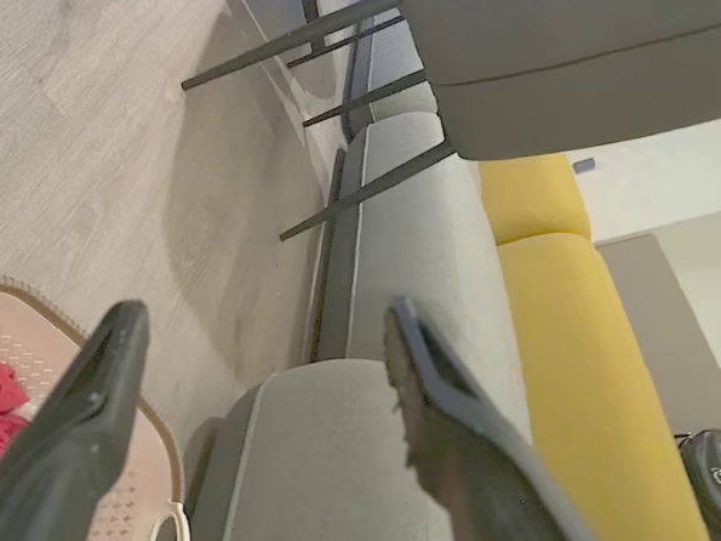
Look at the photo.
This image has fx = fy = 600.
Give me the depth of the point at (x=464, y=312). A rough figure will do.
It's 46 inches away.
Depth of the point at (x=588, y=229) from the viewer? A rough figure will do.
Approximately 91 inches.
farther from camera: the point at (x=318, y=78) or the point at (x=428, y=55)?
That's the point at (x=318, y=78).
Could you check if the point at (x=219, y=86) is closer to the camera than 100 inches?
yes
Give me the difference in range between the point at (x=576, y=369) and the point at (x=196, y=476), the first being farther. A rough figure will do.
Estimated 40 inches.
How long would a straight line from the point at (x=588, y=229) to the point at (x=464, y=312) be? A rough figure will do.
Estimated: 52 inches.
